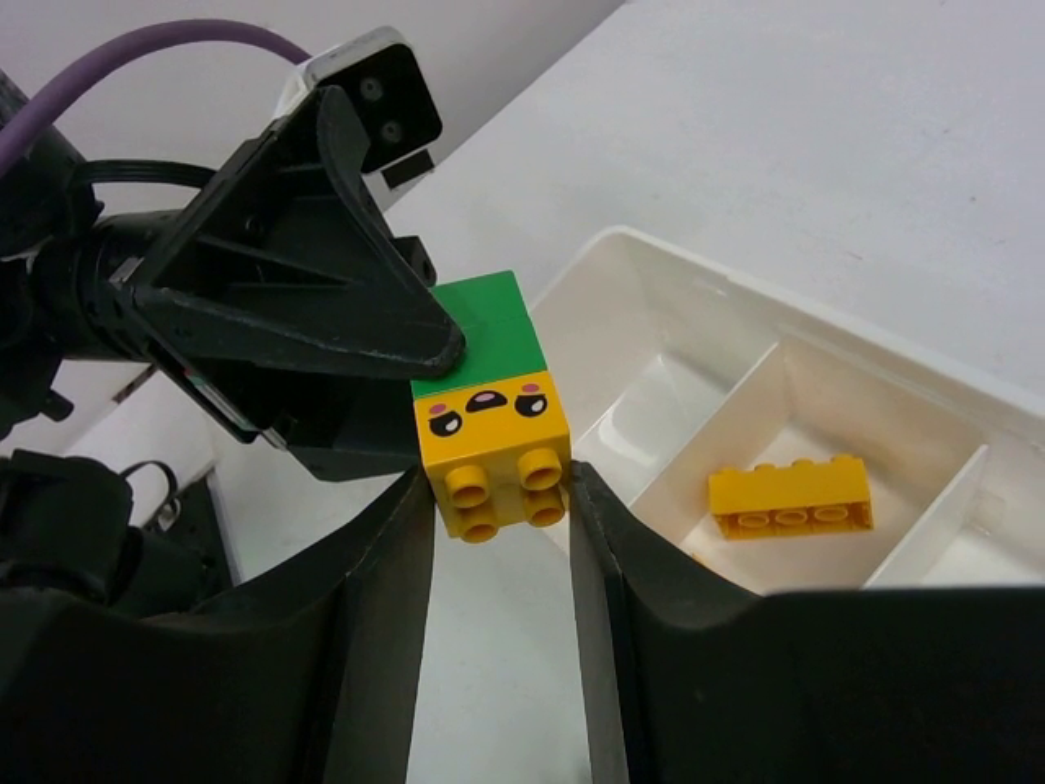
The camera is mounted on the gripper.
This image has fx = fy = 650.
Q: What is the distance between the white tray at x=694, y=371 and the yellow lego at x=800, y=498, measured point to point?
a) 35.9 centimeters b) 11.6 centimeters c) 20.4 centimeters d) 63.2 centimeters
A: b
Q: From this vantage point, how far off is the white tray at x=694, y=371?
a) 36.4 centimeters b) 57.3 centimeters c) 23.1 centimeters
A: a
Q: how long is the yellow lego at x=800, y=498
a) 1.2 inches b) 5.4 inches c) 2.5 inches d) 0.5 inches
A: c
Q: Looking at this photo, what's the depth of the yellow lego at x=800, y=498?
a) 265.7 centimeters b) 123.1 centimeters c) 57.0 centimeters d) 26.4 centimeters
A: d
